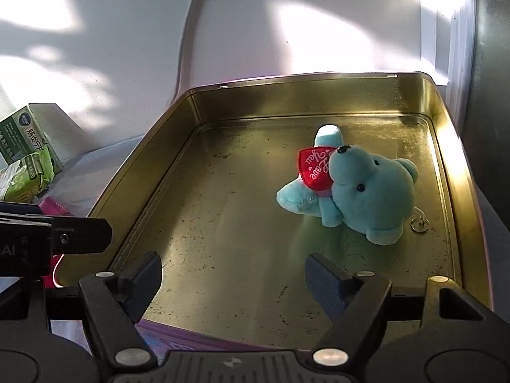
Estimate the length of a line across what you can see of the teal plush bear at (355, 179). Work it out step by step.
True span ≈ 6.4 cm
Edges: (334, 226), (368, 152)
Apparent span = √((368 - 334)² + (226 - 152)²) = 81 px
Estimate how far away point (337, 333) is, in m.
0.062
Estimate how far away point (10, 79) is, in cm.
42.6
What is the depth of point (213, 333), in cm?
24.1
